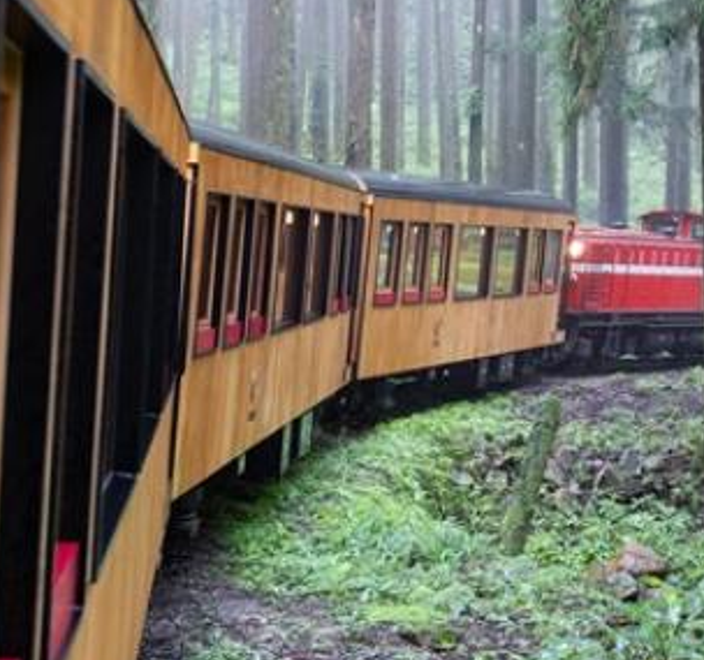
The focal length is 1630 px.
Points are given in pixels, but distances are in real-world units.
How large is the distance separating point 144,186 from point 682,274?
2474cm

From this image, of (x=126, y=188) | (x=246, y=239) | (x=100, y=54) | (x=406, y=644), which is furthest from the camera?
(x=246, y=239)

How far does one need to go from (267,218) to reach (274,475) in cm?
335

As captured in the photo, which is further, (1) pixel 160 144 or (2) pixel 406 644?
(2) pixel 406 644

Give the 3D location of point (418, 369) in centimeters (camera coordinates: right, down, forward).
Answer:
(81, 48, 1993)

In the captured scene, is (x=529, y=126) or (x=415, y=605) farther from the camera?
(x=529, y=126)

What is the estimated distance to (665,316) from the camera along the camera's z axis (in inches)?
1177

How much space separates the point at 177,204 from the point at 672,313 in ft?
74.6

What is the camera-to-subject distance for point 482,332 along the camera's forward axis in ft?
73.5

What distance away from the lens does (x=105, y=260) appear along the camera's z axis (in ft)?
12.9

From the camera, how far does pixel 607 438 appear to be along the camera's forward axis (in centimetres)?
1845

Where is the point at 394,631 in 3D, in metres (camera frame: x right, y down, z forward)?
(0.26, 1.84, 10.03)

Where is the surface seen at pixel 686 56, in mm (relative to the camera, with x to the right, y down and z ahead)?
(8590, -7017, 41314)

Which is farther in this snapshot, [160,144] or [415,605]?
[415,605]

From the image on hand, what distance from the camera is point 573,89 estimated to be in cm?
1630

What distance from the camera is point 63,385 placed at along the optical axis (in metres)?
3.43

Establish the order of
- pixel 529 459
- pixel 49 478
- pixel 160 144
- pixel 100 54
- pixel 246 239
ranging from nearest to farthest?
pixel 49 478, pixel 100 54, pixel 160 144, pixel 246 239, pixel 529 459

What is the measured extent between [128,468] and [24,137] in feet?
10.3

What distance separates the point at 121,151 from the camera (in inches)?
176

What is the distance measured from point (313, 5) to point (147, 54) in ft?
165

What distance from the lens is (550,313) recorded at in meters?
25.7

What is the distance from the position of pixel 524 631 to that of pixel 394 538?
8.99ft

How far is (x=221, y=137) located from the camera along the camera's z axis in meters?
10.5
